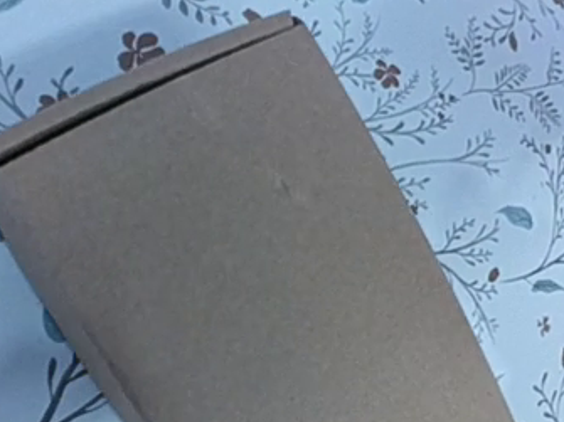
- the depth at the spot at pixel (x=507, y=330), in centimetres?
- 24.5 centimetres
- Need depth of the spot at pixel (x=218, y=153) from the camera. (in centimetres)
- 13.5 centimetres
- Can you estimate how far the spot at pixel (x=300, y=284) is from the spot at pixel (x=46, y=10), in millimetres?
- 123 millimetres
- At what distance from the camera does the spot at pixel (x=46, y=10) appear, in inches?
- 6.8 inches
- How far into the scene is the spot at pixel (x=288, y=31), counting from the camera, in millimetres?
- 153 millimetres
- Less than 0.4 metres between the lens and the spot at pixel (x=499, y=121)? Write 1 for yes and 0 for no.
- 1
